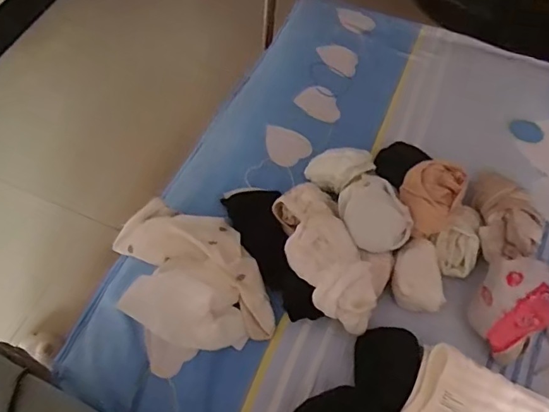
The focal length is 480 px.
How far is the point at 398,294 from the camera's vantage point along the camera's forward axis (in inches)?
20.16

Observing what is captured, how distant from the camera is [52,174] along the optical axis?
148.3 centimetres

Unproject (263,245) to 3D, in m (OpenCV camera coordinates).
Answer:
(-0.013, 0.043, 0.534)

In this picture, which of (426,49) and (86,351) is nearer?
(86,351)

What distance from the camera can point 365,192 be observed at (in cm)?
51.1

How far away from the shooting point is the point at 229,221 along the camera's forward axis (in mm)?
544

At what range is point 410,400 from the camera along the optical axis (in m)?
0.460

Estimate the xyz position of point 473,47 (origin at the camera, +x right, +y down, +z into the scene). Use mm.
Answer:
(303, -243, 768)

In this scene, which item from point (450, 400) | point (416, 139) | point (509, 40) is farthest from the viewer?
point (509, 40)

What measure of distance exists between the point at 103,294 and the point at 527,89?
25.35 inches

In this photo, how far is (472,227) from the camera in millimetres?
557

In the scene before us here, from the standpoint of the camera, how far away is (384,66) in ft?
2.379

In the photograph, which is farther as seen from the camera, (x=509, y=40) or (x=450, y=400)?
(x=509, y=40)

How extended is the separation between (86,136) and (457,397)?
133.5cm

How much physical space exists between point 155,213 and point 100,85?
1035mm

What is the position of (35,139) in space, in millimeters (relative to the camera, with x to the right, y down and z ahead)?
(-684, -191, 1343)

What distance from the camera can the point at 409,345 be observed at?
1.650 ft

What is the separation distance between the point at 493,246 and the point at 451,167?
9.7 centimetres

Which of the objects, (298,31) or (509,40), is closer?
(298,31)

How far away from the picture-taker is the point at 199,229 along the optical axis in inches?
20.34

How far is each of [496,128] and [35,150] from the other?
1201mm

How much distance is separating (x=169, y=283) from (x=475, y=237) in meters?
0.338

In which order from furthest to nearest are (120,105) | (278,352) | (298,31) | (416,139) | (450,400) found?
(120,105) > (298,31) > (416,139) > (278,352) > (450,400)
